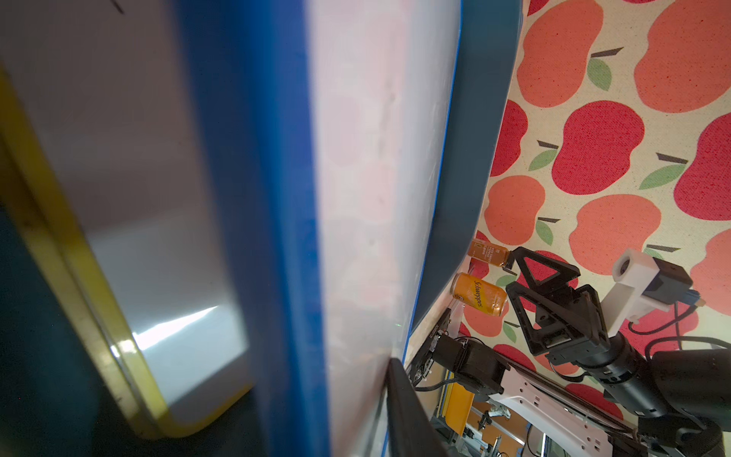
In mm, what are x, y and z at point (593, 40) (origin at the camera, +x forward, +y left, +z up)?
(515, -468, 346)

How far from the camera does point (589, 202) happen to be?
0.594m

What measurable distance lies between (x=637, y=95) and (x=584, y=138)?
99mm

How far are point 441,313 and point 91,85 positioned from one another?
670mm

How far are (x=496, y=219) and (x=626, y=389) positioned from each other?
1.629 ft

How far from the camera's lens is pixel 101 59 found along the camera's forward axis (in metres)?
0.079

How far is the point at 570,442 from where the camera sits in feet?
1.496

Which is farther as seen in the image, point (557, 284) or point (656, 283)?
point (557, 284)

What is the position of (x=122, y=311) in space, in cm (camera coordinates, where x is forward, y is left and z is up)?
(9.8, 9.2, -3.1)

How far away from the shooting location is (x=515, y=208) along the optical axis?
0.695 meters

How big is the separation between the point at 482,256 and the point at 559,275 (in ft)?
1.026

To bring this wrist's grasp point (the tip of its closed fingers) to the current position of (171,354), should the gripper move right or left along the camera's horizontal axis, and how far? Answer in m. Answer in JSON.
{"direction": "left", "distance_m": 0.085}

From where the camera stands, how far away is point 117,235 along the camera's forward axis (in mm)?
93

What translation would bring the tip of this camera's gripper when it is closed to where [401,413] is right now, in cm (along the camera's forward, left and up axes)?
(-2.8, -1.0, 0.4)

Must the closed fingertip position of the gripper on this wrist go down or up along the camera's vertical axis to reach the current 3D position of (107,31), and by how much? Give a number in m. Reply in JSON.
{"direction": "up", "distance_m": 0.106}

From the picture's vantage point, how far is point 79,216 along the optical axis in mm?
85

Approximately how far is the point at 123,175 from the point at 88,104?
0.022 meters

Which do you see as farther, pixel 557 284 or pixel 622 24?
pixel 622 24

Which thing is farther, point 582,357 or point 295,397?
point 582,357

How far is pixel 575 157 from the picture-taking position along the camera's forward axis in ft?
1.924

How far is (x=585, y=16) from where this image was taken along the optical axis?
51.2cm

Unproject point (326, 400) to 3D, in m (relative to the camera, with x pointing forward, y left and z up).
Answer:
(0.075, 0.010, -0.048)

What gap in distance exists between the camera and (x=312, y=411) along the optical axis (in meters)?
0.066

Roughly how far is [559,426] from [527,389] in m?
0.065

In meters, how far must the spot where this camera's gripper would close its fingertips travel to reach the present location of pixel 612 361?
0.350

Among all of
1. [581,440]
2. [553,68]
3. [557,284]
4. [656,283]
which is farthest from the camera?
[553,68]

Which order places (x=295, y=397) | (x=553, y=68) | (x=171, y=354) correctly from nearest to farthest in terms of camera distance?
1. (x=295, y=397)
2. (x=171, y=354)
3. (x=553, y=68)
